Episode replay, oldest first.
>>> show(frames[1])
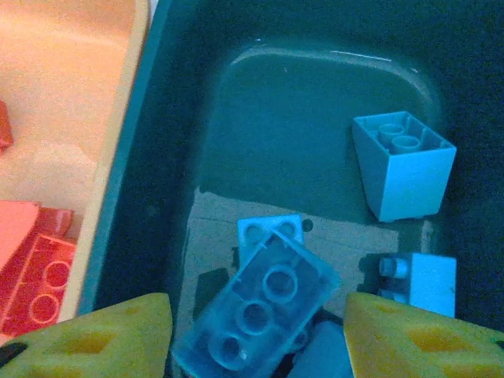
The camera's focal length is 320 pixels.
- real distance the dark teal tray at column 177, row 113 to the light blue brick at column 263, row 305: 9.8 centimetres
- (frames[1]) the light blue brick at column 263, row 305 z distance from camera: 12.8 centimetres
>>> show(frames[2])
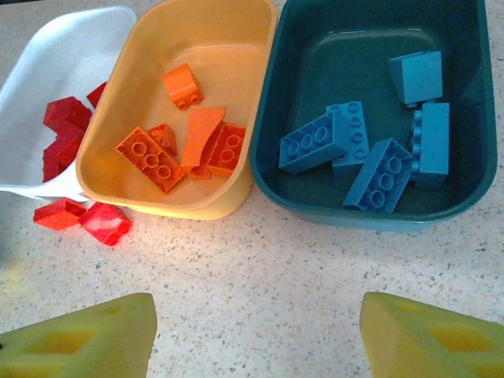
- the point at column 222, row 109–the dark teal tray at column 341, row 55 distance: 14.4 centimetres
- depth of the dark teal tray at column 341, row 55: 34.2 centimetres
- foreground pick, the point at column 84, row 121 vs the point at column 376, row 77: the point at column 376, row 77
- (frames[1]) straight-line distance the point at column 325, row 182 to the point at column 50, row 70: 18.4 centimetres
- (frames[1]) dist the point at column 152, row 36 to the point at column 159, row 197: 6.9 centimetres
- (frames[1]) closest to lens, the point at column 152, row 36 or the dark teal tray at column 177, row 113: the point at column 152, row 36
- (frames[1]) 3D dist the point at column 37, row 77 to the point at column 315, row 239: 19.7 centimetres
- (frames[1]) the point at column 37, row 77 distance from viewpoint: 20.1 centimetres
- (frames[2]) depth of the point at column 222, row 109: 31.4 centimetres
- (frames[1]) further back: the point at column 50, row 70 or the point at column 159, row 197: the point at column 50, row 70
